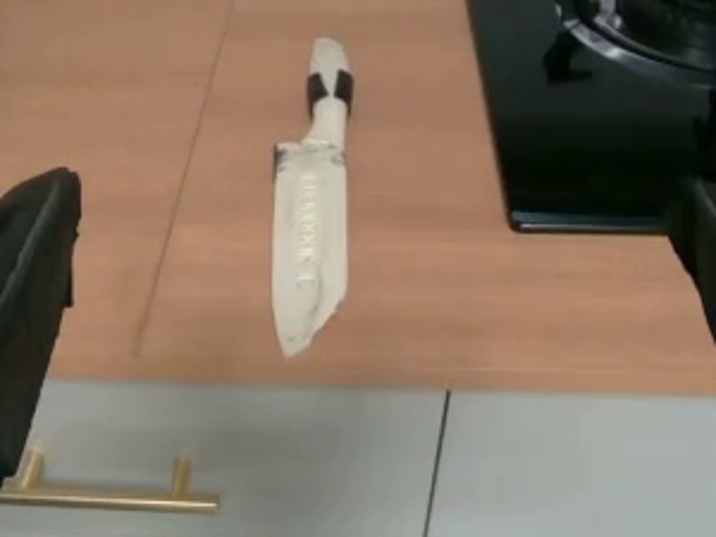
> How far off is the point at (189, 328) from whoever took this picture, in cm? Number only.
40.2
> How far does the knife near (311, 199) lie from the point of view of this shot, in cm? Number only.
44.6
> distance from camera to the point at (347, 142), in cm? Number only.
50.0
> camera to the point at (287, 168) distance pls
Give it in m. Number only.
0.466
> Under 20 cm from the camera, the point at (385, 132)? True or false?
false
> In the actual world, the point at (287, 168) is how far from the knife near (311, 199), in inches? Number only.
1.3
